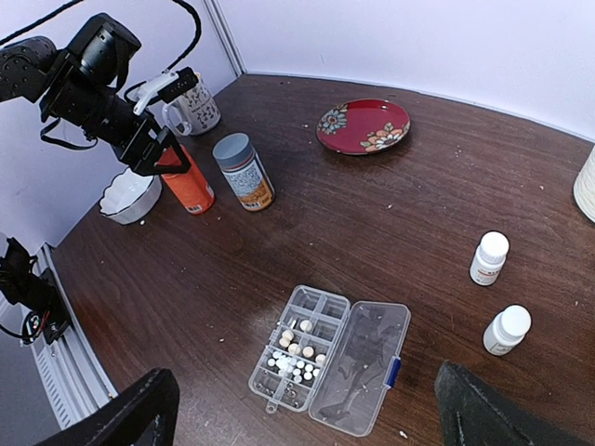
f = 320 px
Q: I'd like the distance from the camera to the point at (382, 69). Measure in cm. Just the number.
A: 59.5
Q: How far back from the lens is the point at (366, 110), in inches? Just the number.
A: 21.0
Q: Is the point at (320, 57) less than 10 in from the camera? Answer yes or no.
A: no
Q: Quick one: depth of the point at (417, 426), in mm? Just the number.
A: 233
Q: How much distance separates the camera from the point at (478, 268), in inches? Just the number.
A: 11.2
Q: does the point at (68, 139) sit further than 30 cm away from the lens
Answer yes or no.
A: yes
